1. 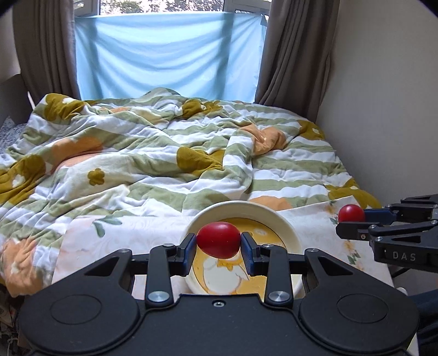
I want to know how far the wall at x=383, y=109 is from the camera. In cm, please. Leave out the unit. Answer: 67.4
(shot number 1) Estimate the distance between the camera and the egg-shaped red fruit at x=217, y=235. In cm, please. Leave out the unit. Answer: 13.4
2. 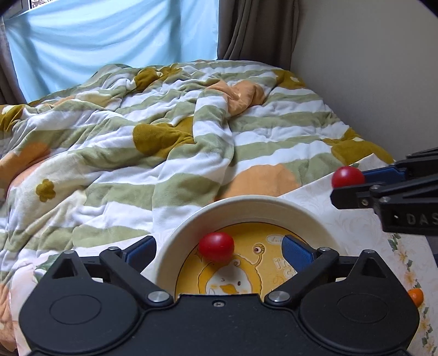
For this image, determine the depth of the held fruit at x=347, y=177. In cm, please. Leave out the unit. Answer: 14.8
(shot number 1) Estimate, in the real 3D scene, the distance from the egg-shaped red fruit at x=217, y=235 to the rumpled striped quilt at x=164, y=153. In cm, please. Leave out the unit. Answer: 62.0
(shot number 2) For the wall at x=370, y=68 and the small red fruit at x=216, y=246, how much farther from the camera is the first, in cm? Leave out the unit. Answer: 37.2
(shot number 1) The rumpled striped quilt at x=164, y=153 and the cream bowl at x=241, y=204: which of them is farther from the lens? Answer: rumpled striped quilt
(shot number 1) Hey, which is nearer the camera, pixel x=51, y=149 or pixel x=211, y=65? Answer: pixel x=51, y=149
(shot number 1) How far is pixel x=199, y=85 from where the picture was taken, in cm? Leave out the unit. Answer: 129.6
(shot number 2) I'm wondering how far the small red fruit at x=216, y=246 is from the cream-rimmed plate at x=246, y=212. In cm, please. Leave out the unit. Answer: 5.2
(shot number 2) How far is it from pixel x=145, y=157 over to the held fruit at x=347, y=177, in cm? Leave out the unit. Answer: 48.5
